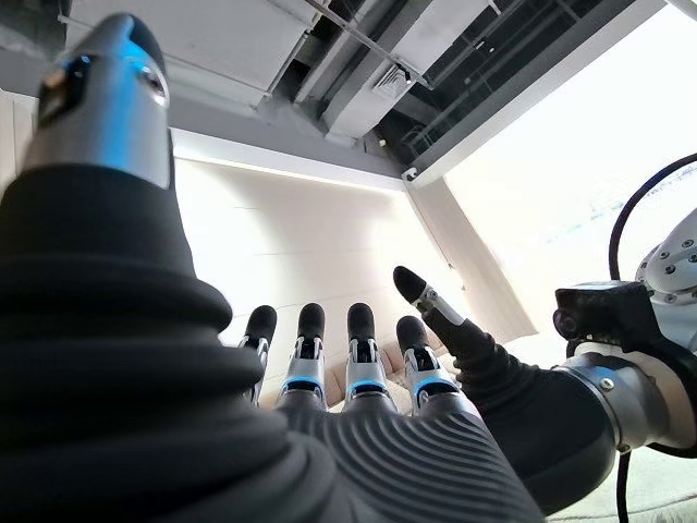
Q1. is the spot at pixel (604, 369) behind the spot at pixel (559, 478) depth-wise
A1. Yes

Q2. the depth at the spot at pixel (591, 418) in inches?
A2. 6.0

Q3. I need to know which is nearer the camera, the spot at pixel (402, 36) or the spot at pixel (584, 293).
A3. spot at pixel (584, 293)

